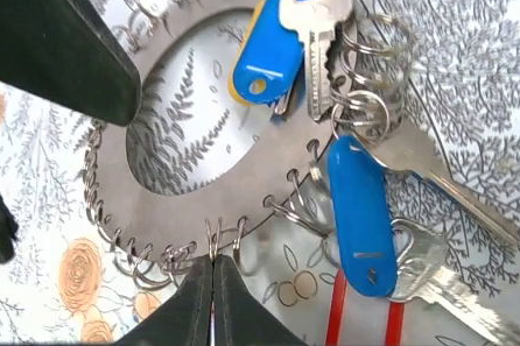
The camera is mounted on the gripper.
The blue-headed key @ (356,177) — real length? Use a full sentence. The physical length of the blue-headed key @ (356,177) comes to roughly 4.7 cm.
The blue-headed key @ (356,177) is how far from the camera? Use a full sentence. The blue-headed key @ (356,177) appears at a camera distance of 13.4 cm.
Can you estimate how wide the blue-headed key @ (356,177) actually is? Use a full sentence. From the image, the width of the blue-headed key @ (356,177) is estimated at 1.6 cm.
